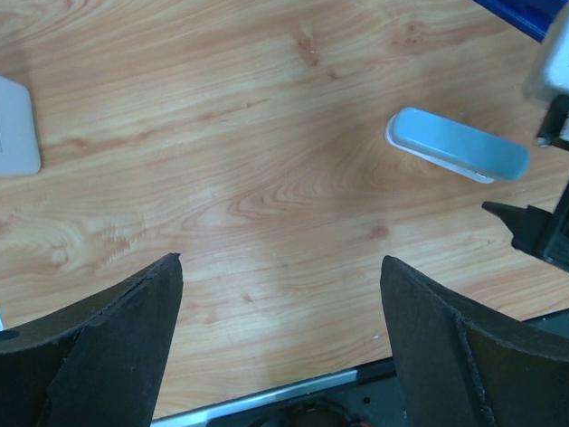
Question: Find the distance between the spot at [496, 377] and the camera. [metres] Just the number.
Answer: 0.069

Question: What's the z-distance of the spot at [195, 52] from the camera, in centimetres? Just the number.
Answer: 33.1

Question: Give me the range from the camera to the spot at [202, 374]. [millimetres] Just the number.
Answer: 354

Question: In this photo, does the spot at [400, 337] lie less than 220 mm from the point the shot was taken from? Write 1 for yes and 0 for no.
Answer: 1

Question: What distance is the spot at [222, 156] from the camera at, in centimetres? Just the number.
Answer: 33.9

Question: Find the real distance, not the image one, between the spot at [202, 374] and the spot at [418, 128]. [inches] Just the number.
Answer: 11.1

